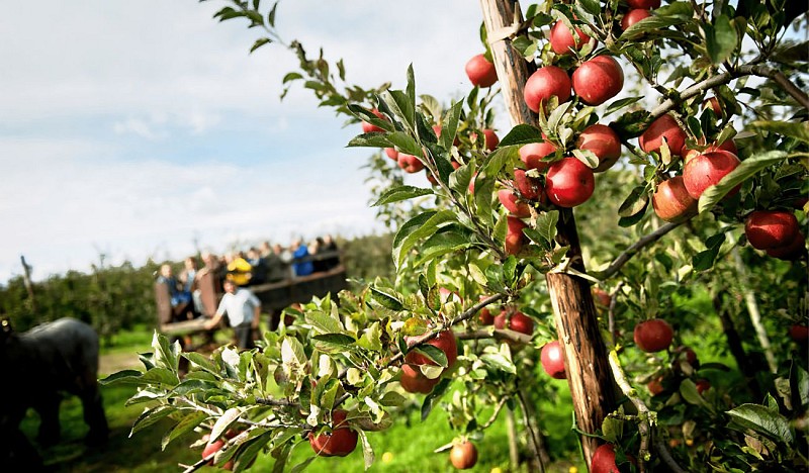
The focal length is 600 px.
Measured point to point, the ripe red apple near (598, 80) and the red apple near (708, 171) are 18.3cm apart.
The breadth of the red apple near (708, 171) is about 7.1cm.
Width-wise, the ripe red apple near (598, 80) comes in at 7.0cm.
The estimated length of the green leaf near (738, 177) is 10.2cm.
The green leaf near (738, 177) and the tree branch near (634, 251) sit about 36.9cm from each other.
